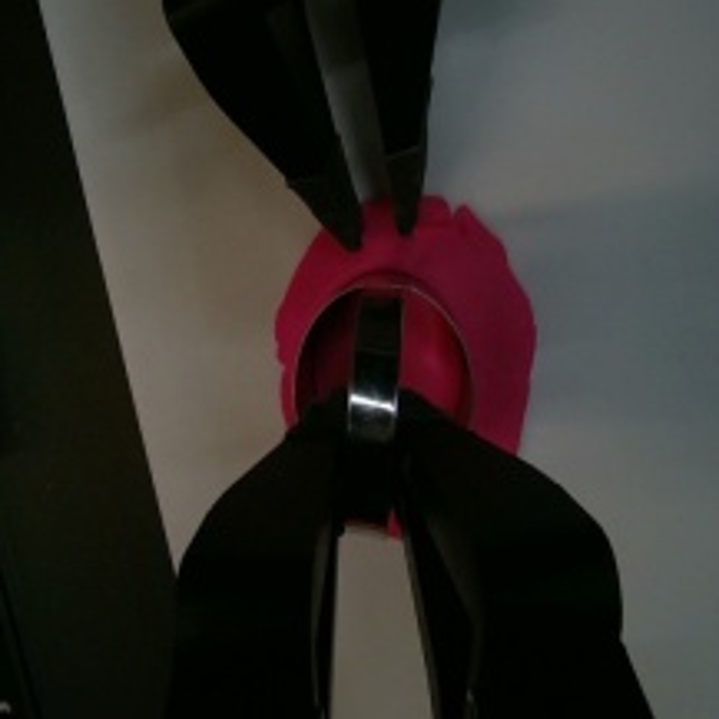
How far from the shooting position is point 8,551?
0.263m

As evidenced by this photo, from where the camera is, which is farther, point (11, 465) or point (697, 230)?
point (11, 465)

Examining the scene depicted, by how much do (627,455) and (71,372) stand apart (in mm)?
242

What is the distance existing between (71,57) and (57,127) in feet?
0.076

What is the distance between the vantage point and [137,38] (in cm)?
20.6

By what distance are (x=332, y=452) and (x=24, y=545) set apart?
0.780 feet

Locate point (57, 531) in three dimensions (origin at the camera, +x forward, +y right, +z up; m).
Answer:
(0.255, -0.153, -0.066)

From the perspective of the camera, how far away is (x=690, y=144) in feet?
0.587

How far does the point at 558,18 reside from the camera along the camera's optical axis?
0.589 ft

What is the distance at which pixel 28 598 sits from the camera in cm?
26.6

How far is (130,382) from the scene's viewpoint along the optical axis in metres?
0.233

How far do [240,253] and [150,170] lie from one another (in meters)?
0.047

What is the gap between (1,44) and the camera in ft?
0.714

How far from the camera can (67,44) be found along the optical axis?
0.212m

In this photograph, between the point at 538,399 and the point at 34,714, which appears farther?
the point at 34,714

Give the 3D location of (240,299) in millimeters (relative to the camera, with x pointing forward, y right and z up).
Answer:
(217, -50, 19)

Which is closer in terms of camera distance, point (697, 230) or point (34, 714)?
point (697, 230)

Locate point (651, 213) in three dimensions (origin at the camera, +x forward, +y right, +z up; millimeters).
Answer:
(185, 102, 38)

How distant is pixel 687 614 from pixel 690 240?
108 mm

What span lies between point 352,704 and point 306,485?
179 millimetres

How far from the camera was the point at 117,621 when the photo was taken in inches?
10.08
